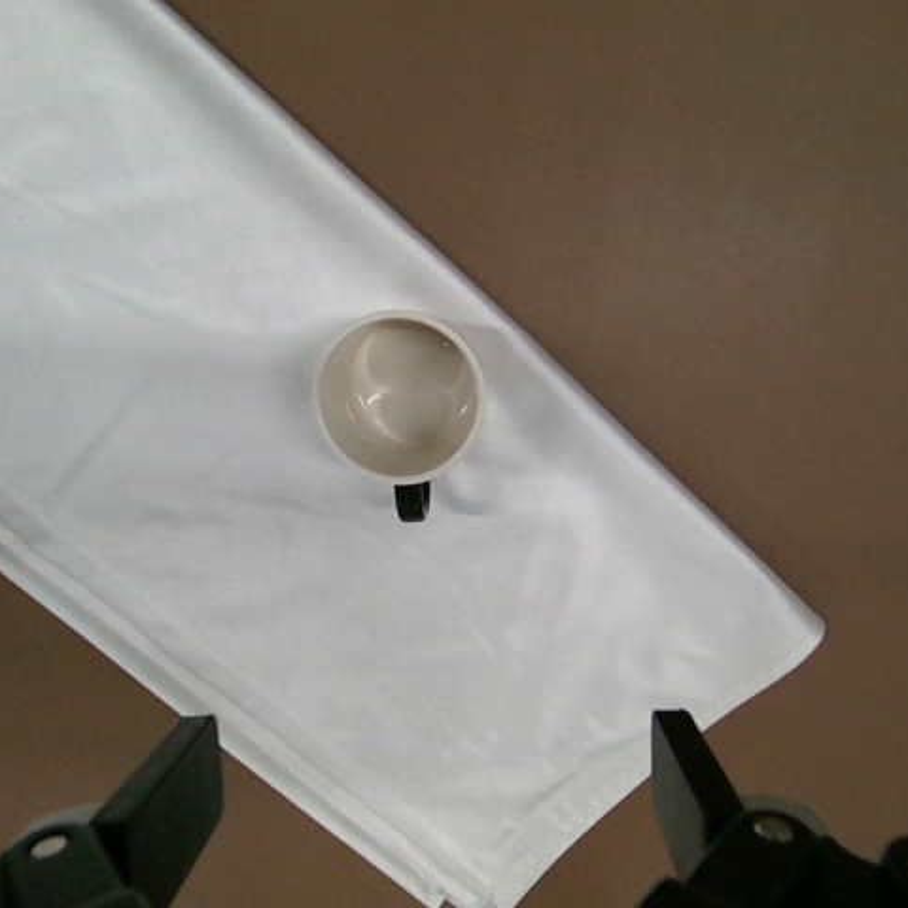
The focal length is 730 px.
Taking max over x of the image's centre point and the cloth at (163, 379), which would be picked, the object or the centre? the centre
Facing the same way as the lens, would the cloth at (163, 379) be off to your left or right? left
